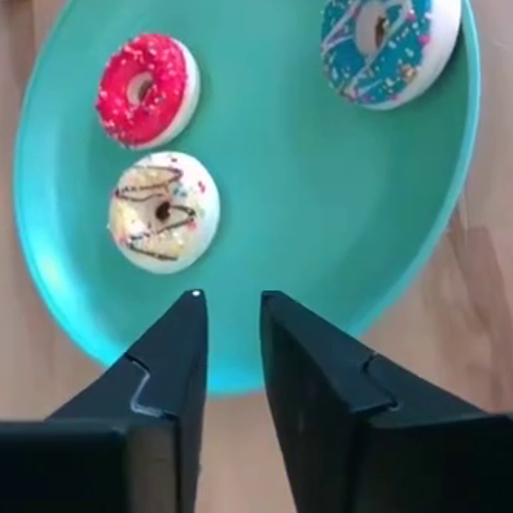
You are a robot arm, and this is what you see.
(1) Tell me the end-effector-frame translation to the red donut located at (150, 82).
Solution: 2.8 cm left / 4.1 cm up / 12.3 cm forward
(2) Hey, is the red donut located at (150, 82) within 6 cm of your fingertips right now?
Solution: Nope
